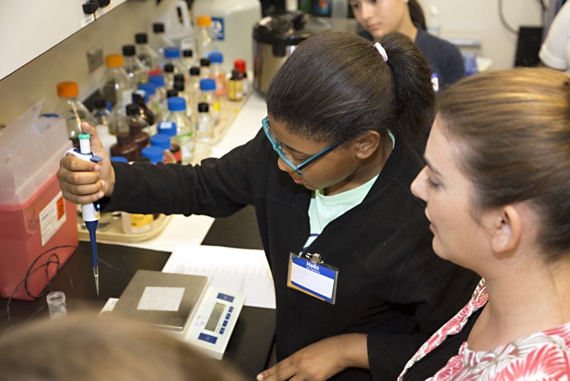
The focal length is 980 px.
[INFO] the metal pot with lid camera distance: 3.10 meters
[INFO] point column 363, row 82 distance to camera: 1.74 meters
[INFO] depth of the eyeglasses: 1.82 meters
[INFO] point column 564, row 223 depth: 1.46 meters
[INFO] depth at point column 413, row 231: 1.80 meters
[INFO] distance from camera to point column 129, row 20: 3.14 meters
